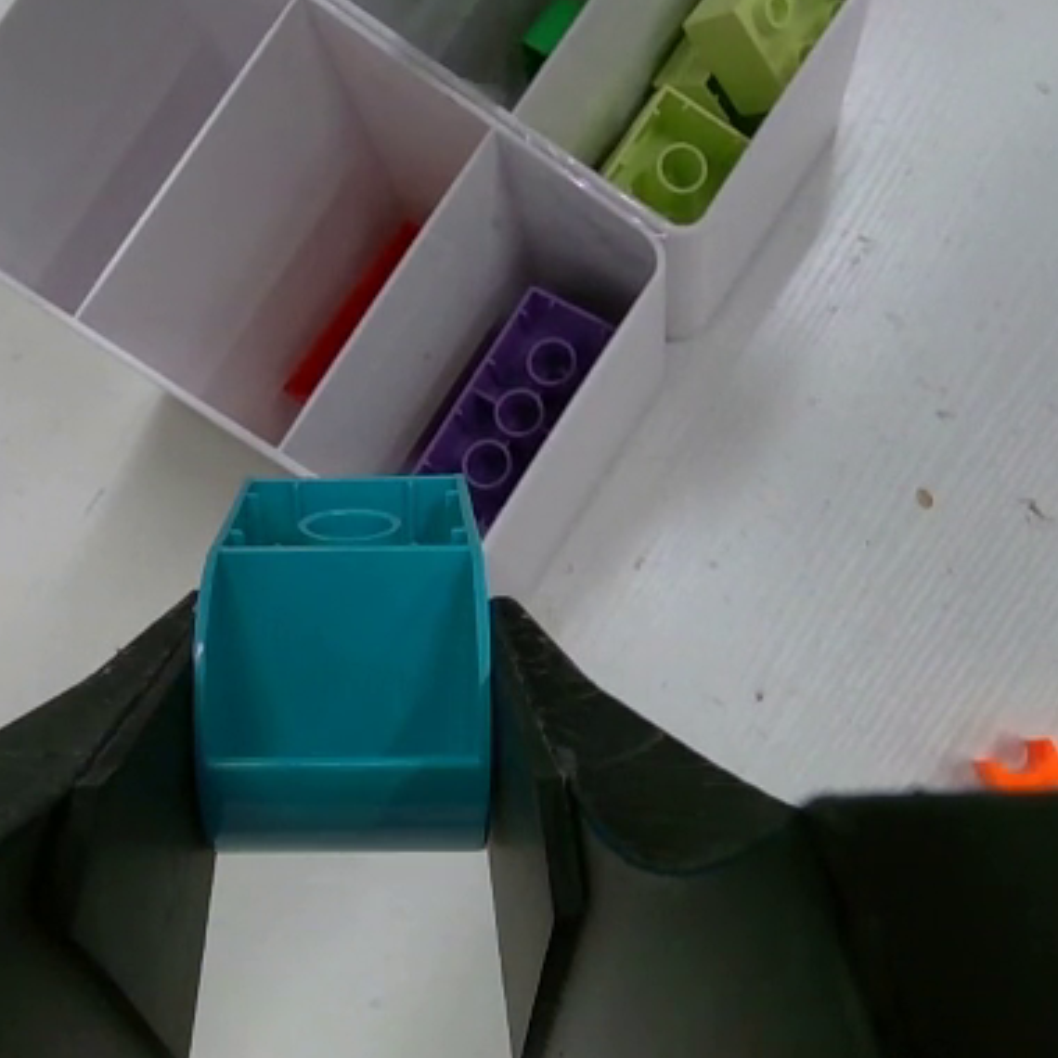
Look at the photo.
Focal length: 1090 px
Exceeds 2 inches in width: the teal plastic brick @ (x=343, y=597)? Nope.
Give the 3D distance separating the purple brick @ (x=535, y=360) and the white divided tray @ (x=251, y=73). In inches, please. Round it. 4 inches.
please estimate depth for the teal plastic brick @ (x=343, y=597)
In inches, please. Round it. 5 inches.
